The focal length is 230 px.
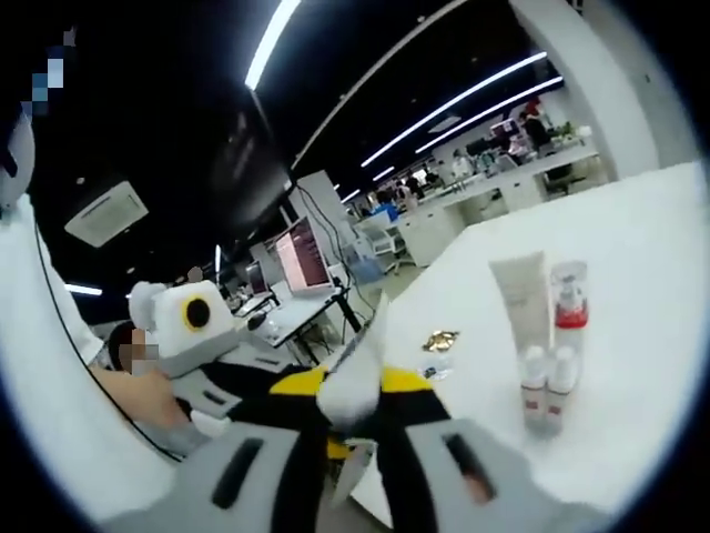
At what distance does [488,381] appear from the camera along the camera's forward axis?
0.857 feet

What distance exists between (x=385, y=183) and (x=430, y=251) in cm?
285.2

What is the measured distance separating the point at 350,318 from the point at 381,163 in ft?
16.509

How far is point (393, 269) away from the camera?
3.751 metres

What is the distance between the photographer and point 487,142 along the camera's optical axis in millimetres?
3701

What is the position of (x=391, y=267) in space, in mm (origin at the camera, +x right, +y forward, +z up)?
(614, 3722, -18)

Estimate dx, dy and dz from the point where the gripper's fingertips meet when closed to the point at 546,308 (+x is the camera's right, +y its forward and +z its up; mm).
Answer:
(174, 36, 15)

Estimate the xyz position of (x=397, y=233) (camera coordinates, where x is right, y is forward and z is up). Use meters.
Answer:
(0.702, 3.586, 0.504)

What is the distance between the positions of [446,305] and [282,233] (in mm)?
612

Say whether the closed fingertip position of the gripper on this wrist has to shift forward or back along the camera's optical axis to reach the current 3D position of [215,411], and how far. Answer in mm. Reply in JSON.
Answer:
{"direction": "back", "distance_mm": 28}

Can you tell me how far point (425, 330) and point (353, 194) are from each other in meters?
4.970

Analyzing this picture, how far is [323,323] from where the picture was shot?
7.606ft

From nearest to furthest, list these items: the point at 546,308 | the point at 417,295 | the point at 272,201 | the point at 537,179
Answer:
the point at 546,308, the point at 272,201, the point at 417,295, the point at 537,179

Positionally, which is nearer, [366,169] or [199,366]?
[199,366]

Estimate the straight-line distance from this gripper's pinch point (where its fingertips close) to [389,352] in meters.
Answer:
0.391

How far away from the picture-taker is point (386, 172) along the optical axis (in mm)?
5136

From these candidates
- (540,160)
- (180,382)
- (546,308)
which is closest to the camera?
(180,382)

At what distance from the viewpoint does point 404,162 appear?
5.115m

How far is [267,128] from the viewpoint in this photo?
1.510 ft

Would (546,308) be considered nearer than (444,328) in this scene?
Yes

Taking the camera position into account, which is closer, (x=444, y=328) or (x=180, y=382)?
(x=180, y=382)

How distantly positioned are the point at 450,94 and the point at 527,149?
5.865ft

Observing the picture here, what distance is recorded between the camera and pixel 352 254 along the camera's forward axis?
407.6cm

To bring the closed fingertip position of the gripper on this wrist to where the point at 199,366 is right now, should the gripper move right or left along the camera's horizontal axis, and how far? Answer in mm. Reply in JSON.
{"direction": "left", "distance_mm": 127}

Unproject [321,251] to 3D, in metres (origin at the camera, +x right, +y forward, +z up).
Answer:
(-0.091, 0.663, 0.041)

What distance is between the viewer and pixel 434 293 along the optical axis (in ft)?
2.108

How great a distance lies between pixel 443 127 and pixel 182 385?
5794 mm
